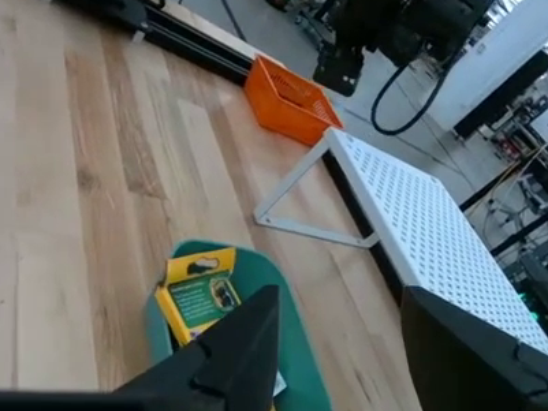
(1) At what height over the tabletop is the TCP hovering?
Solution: 21.4 cm
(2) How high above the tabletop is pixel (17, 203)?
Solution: 0.0 cm
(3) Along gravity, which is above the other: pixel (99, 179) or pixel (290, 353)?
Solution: pixel (290, 353)
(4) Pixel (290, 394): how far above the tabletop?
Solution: 3.2 cm
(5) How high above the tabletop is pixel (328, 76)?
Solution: 13.3 cm
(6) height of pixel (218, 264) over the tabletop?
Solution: 5.5 cm
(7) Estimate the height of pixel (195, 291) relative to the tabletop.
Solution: 4.8 cm
